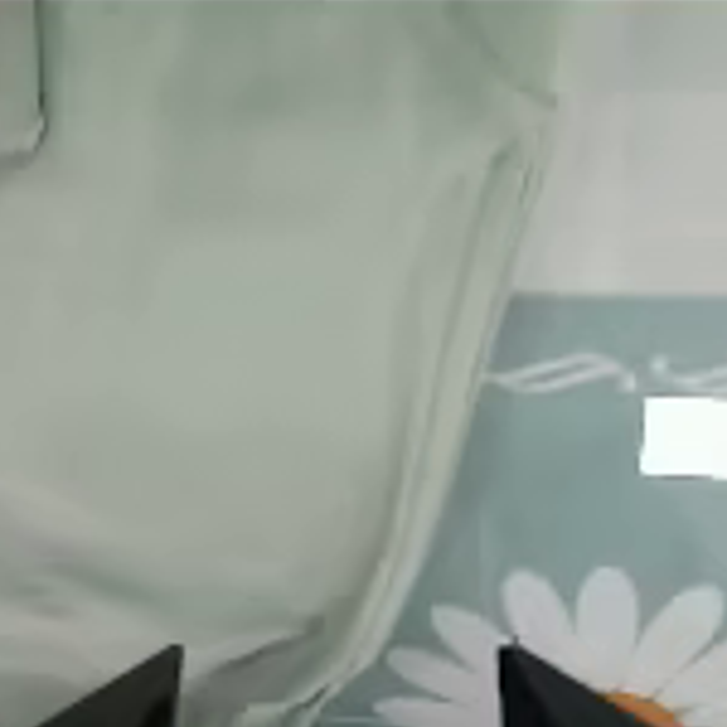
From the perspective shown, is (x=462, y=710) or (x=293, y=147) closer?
(x=293, y=147)

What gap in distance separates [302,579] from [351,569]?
0.01m

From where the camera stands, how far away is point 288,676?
31.5 cm

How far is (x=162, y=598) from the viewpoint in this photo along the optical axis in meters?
0.32

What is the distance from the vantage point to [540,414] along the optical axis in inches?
10.32

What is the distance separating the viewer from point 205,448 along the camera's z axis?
0.28 m

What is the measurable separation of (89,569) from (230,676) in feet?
0.17

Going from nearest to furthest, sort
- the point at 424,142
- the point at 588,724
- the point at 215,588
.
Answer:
the point at 588,724, the point at 424,142, the point at 215,588

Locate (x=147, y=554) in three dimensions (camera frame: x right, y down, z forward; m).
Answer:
(-0.060, 0.053, 0.305)

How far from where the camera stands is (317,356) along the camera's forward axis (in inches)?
10.22

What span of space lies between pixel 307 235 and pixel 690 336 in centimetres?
8.6

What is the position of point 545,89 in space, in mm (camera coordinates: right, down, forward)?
(34, -51, 216)

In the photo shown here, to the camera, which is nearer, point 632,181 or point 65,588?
point 632,181

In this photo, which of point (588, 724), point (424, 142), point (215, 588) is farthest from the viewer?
point (215, 588)

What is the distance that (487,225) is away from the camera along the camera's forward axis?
23.4 centimetres

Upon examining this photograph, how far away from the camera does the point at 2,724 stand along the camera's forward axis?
0.34 meters

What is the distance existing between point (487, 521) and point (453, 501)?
0.035ft

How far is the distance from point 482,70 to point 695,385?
0.09m

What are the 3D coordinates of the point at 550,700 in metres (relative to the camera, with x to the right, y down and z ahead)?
(0.028, 0.051, 0.165)

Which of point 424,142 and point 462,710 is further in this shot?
point 462,710

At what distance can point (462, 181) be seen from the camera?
228 millimetres

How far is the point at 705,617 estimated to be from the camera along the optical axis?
0.964 ft

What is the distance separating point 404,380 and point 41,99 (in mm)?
100
